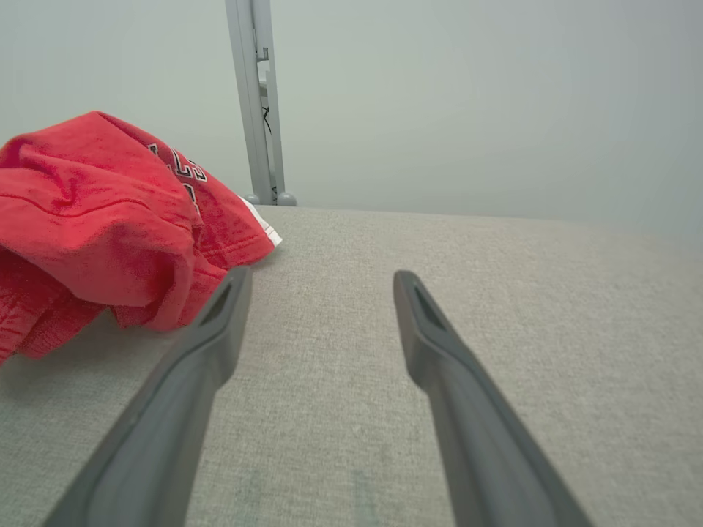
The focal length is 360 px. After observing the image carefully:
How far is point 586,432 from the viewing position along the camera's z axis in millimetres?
188

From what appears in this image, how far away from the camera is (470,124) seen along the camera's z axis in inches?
23.68

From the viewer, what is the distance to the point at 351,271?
0.293m

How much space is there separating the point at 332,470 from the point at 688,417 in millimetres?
194

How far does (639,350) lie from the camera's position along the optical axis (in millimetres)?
236

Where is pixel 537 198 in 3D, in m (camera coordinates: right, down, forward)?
(0.328, -0.115, 0.656)

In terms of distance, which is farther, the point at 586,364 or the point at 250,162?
the point at 250,162

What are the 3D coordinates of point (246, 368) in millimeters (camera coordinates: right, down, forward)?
(-63, 62, 210)

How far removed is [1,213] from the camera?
130 mm

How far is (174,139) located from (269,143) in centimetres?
18.4

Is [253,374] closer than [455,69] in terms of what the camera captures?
Yes

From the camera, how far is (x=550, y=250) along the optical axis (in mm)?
336

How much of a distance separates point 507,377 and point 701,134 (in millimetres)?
629

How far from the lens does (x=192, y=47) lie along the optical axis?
56.7cm

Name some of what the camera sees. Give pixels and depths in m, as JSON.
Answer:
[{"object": "garment", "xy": [79, 235], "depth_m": 0.141}]

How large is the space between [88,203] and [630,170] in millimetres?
747

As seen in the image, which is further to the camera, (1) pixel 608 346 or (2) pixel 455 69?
(2) pixel 455 69

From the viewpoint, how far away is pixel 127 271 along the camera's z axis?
166 mm
